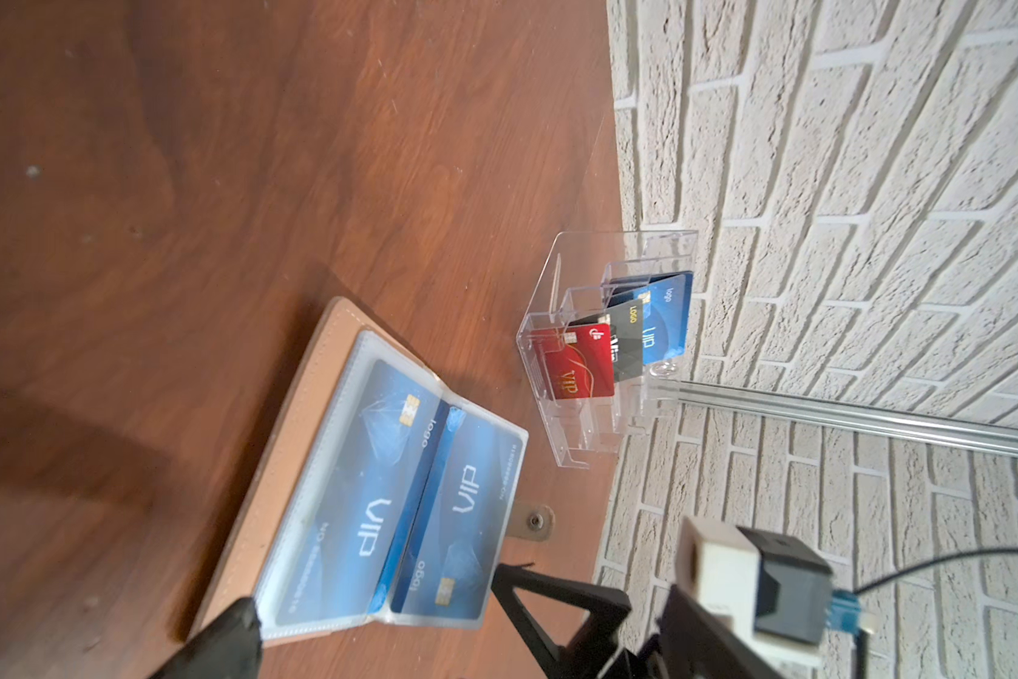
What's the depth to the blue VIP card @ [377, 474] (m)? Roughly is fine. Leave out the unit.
0.15
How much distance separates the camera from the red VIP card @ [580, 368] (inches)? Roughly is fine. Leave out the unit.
13
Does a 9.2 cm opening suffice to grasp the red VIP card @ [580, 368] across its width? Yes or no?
yes
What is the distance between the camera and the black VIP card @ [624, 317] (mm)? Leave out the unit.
296
